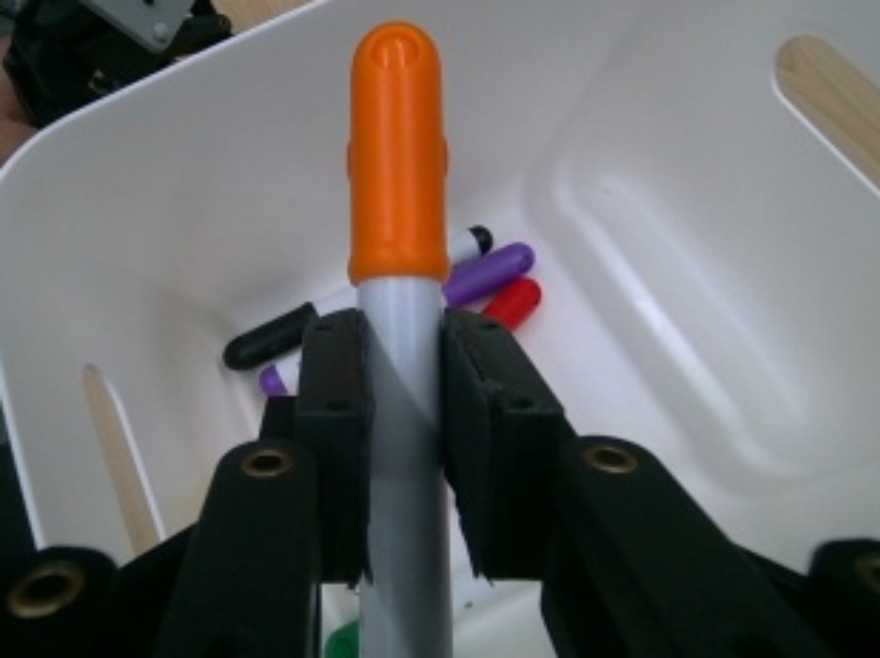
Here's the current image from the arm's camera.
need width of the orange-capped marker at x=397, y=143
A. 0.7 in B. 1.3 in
A. 0.7 in
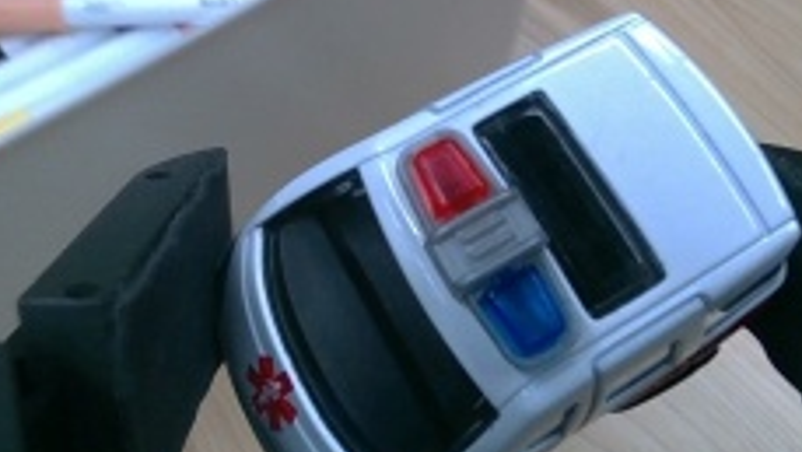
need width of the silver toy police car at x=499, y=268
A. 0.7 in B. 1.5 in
B. 1.5 in
